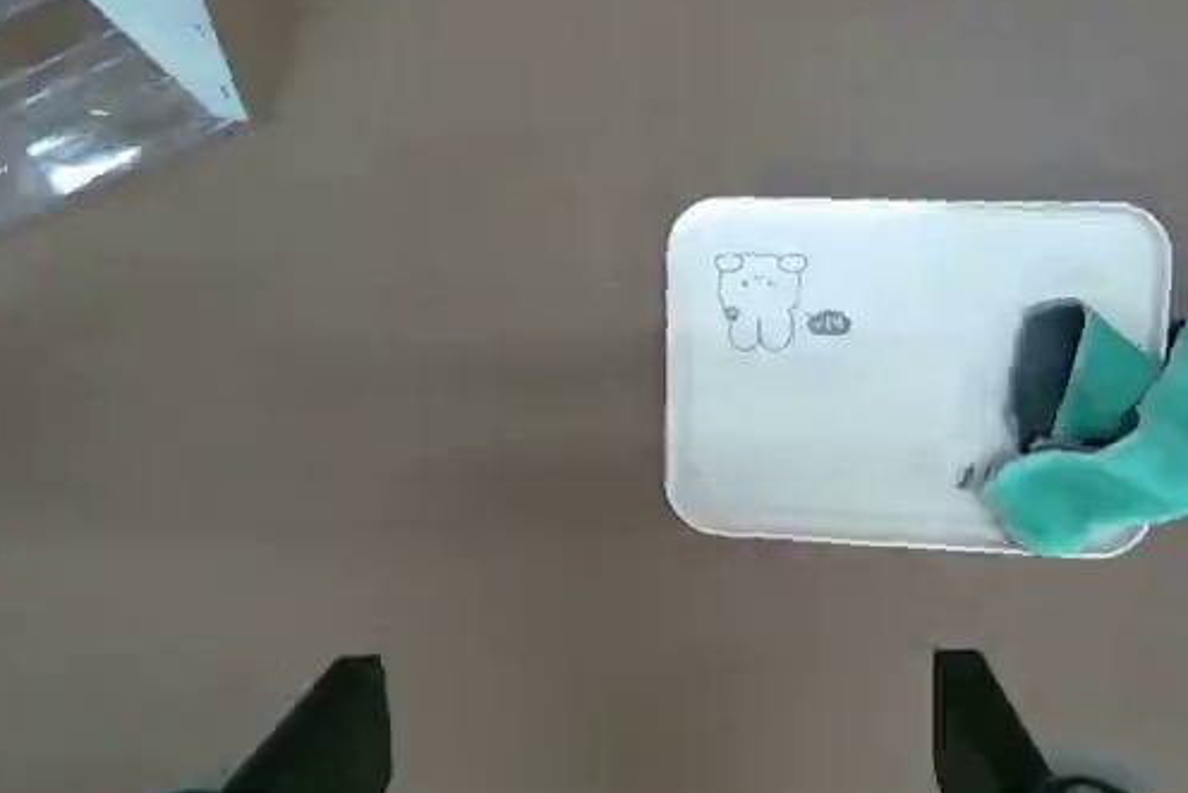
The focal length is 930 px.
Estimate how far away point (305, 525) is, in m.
0.67
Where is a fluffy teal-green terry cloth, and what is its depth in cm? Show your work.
Pixel: (1134, 437)
Edges: (1093, 311), (1157, 522)
Size in the image = √((1157 - 1093)² + (522 - 311)²) = 220 px
True size ≈ 12.9 cm
Depth = focal length · true size / size in the image = 930 · 12.9 / 220 = 54.5 cm
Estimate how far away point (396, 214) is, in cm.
63.2
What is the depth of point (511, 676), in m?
0.66
